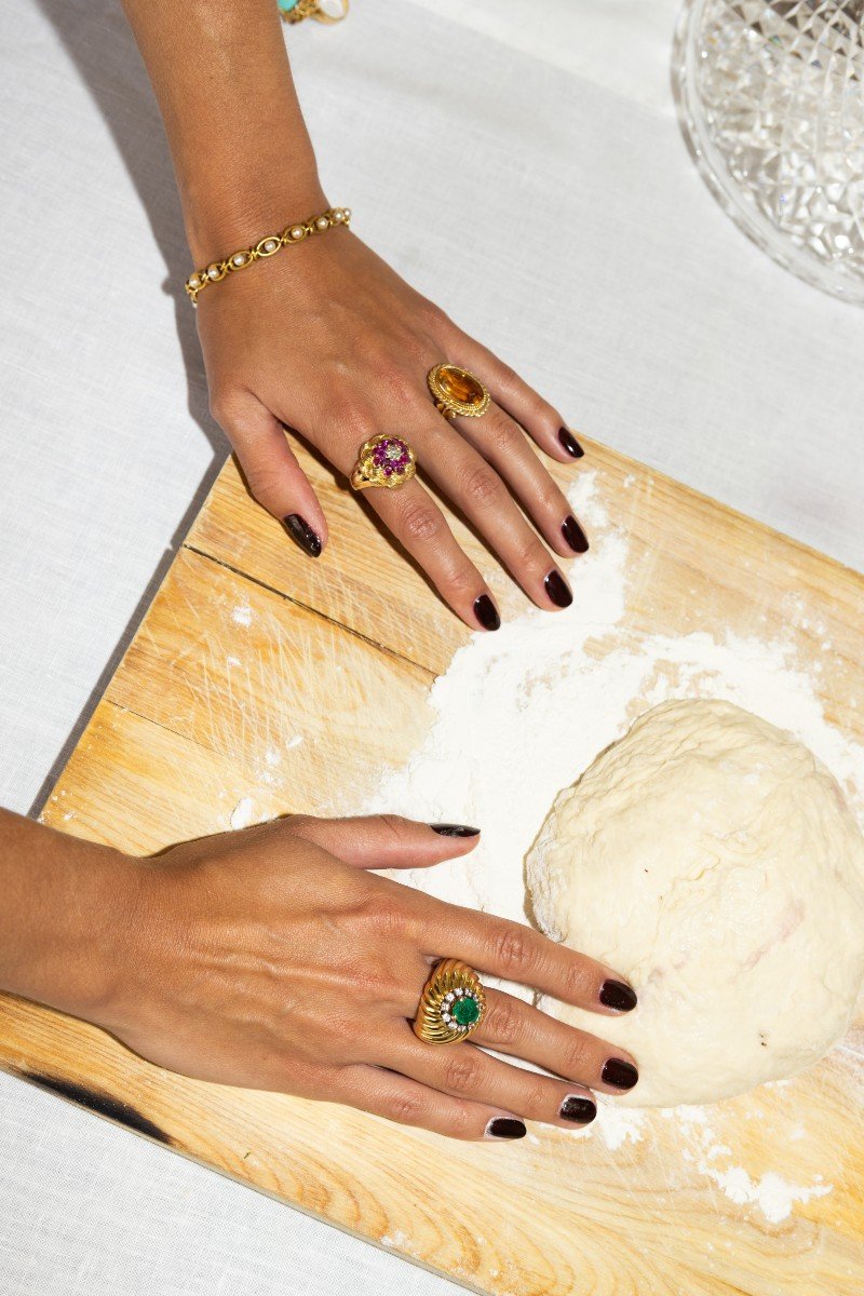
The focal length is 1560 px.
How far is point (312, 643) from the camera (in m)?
0.532
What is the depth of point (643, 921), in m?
0.494
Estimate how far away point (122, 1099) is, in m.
0.489
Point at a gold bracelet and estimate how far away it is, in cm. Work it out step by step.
Position in the image: (265, 248)
Opposite edges: (186, 286), (350, 208)
Span in the image = sqrt((350 - 186)**2 + (286 - 208)**2) = 182 px
Physical span ~ 6.2 cm
Distance from the camera = focal length * physical span / span in the image = 1560 * 6.2 / 182 = 53.1 cm
